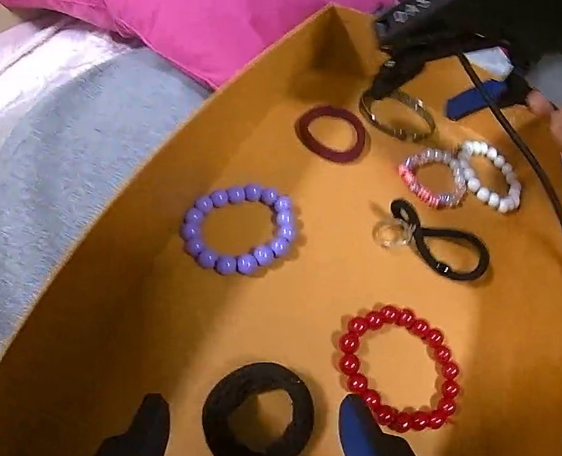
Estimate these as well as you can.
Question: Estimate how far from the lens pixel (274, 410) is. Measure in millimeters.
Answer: about 141 millimeters

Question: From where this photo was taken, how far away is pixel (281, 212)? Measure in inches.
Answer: about 7.6 inches

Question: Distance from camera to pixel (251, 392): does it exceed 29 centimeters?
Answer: nope

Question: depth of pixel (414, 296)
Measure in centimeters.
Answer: about 18.5 centimeters

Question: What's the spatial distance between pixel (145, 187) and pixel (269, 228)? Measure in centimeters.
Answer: about 7.0 centimeters

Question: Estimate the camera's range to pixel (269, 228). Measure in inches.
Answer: about 7.6 inches

